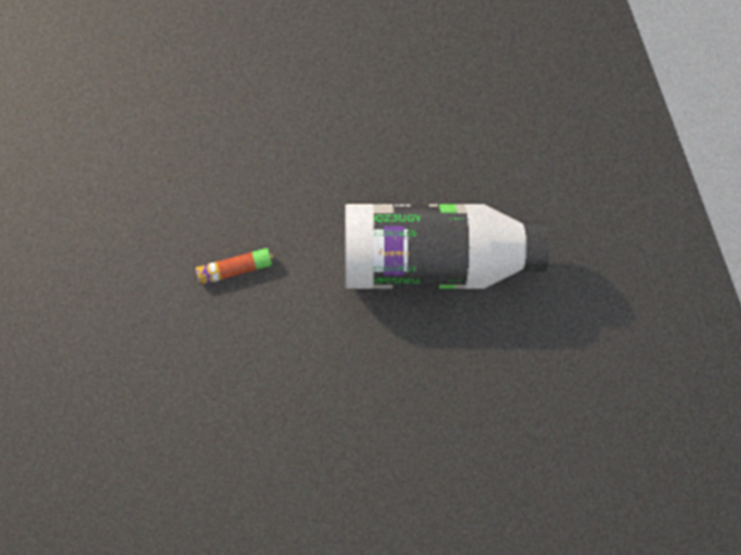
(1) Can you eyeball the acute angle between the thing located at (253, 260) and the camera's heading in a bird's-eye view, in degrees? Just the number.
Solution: 70
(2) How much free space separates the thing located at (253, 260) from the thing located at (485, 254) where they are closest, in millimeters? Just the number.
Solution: 44
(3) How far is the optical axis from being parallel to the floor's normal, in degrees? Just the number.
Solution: 22
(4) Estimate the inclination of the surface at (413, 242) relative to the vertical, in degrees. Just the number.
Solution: 71
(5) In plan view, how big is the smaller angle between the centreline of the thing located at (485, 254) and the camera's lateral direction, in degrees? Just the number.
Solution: 0
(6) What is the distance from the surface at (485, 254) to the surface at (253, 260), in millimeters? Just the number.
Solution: 136
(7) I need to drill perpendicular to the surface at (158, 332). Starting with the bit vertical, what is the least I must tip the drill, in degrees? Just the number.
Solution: 0
